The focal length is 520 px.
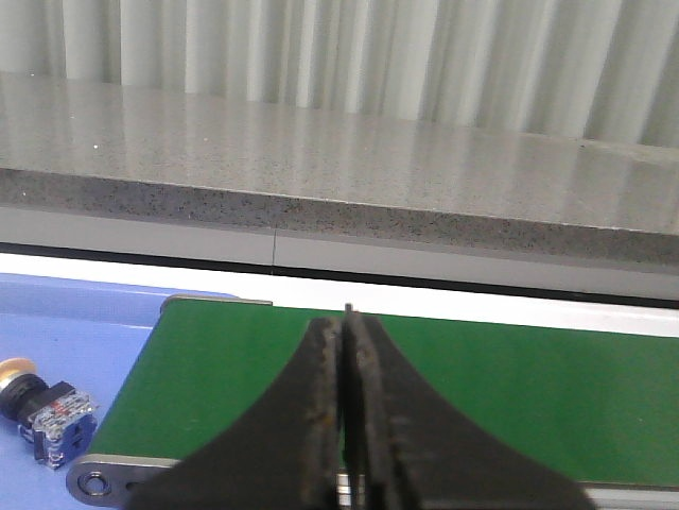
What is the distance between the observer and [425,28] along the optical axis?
3.194ft

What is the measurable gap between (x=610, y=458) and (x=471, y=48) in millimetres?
861

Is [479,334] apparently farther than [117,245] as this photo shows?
No

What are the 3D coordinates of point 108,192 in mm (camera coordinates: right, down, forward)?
(-239, -42, 543)

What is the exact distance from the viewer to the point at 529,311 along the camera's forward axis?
1.835 feet

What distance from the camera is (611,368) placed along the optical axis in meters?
0.369

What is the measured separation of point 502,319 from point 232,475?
0.520 meters

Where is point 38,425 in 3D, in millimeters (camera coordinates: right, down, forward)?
(-178, 113, 312)

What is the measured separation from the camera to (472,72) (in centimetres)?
101.2

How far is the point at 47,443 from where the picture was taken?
1.022 feet

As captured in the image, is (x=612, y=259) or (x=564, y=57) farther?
(x=564, y=57)

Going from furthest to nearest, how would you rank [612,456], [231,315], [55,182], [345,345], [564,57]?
[564,57], [55,182], [231,315], [612,456], [345,345]

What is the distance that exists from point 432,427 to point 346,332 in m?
0.037

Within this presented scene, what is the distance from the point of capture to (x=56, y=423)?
313 millimetres

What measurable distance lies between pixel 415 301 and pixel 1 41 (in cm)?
94.9

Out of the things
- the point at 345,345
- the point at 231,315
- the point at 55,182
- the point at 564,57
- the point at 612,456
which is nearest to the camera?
the point at 345,345

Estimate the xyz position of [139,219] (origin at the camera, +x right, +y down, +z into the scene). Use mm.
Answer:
(-214, -15, 561)

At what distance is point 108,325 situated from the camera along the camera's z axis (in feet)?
1.495

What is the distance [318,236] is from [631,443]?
1.151 feet

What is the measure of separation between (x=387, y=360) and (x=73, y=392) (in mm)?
315

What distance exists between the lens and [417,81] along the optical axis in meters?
1.018

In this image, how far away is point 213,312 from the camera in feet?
1.220

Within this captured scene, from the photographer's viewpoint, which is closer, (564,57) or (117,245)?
(117,245)
